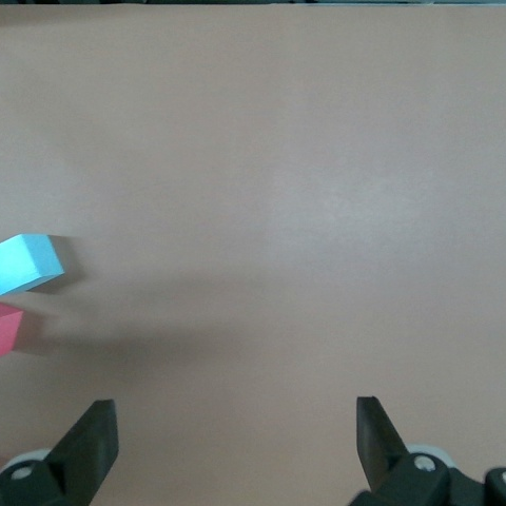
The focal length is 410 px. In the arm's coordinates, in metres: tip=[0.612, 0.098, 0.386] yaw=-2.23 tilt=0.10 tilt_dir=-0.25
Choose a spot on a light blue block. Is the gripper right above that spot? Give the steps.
Light blue block: at (19, 264)
Going straight down, the gripper lands at: (266, 292)
Offset right in the picture ≈ -0.301 m
Offset up in the picture ≈ 0.046 m
Picture right, in the arm's axes = (cos(yaw), sin(yaw)) = (cos(-2.23), sin(-2.23)) = (-0.612, -0.790)
Picture up, in the arm's axes = (-sin(yaw), cos(yaw)) = (0.790, -0.612)
Move = offset right · picture right + offset up · picture up = -0.301 · (-0.612, -0.790) + 0.046 · (0.790, -0.612) = (0.221, 0.210) m
Goal = tip + move = (0.612, 0.098) + (0.221, 0.210) = (0.833, 0.308) m
Distance to move = √(0.221² + 0.210²) = 0.305 m
Lined up (within 0.02 m)? 0.305 ≥ 0.02, so no
